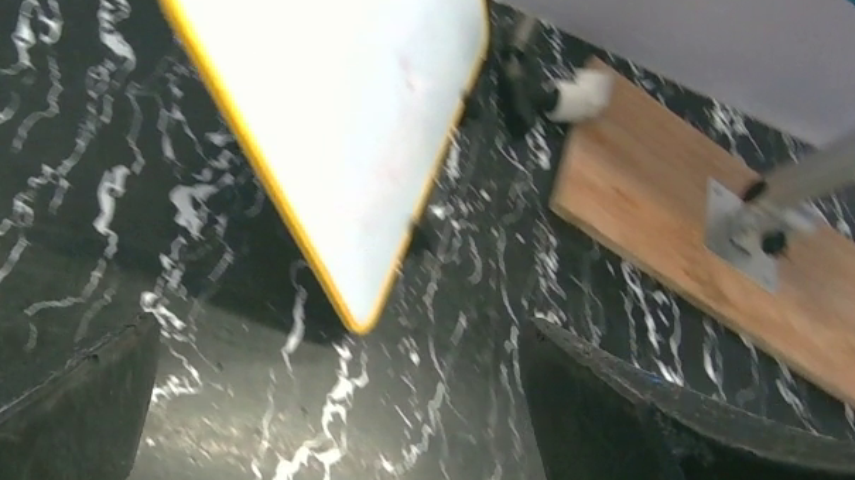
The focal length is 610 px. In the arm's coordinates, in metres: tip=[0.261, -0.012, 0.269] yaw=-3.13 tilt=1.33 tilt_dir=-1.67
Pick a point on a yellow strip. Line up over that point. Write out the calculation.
Yellow strip: at (195, 50)
Spot straight below the gripper: (168, 446)
Error right in the picture ≈ -0.033 m (as if seen from straight overhead; perspective puts the point's pixel right of the landing spot)
Error up in the picture ≈ 0.130 m
Picture right, in the arm's axes = (cos(yaw), sin(yaw)) = (cos(-3.13), sin(-3.13)) = (-1.000, -0.012)
Picture up, in the arm's axes = (-sin(yaw), cos(yaw)) = (0.012, -1.000)
Move = error right × picture right + error up × picture up = -0.033 × (-1.000, -0.012) + 0.130 × (0.012, -1.000) = (0.035, -0.130) m
New position = tip + move = (0.261, -0.012) + (0.035, -0.130) = (0.296, -0.142) m
Length of the move = √(0.035² + (-0.130)²) = 0.135 m
Lined up before moving (within 0.02 m)? 0.135 ≥ 0.02, so no
